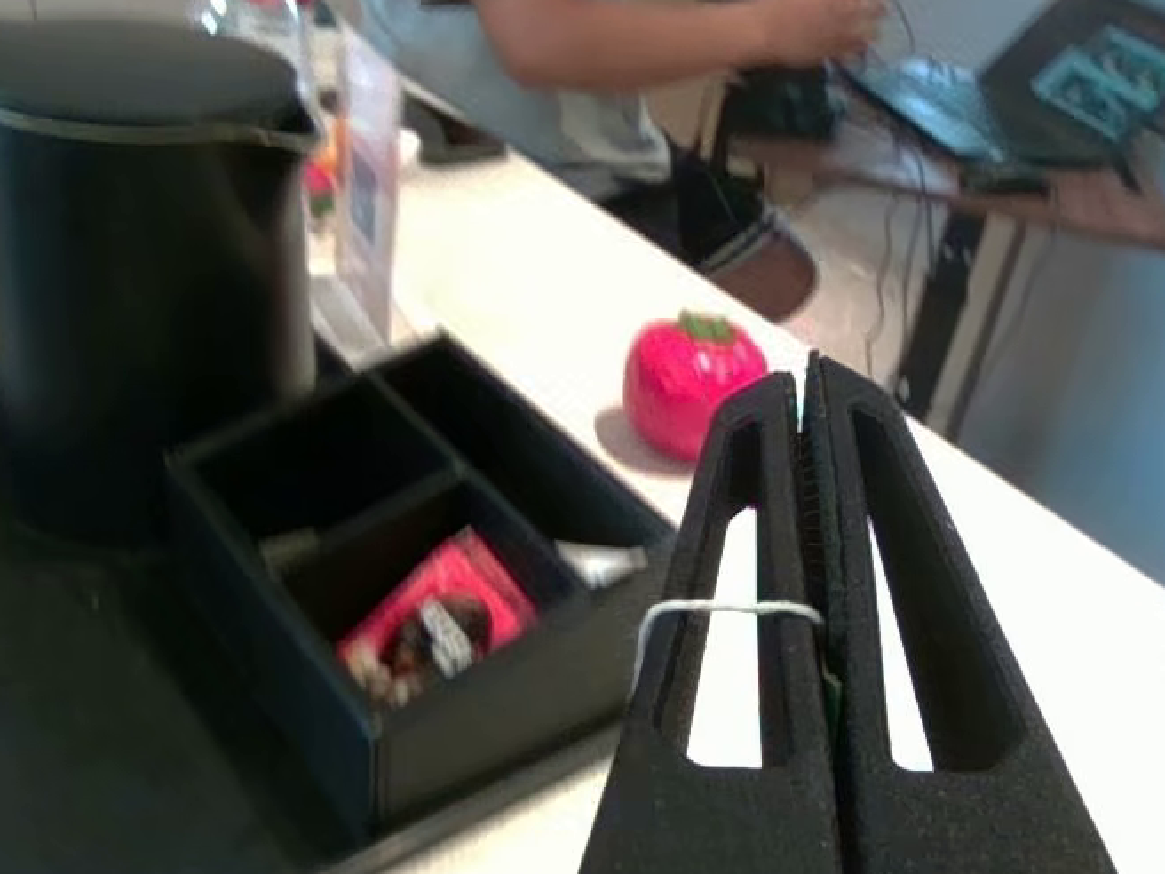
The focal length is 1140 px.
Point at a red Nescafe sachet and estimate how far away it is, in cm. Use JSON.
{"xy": [439, 629], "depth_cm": 39.5}
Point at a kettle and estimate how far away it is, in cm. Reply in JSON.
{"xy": [103, 251], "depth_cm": 40.0}
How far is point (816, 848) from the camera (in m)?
0.07
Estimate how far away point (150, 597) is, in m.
0.45
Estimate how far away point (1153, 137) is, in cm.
156.1
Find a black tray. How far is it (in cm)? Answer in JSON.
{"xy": [13, 803], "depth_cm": 36.4}
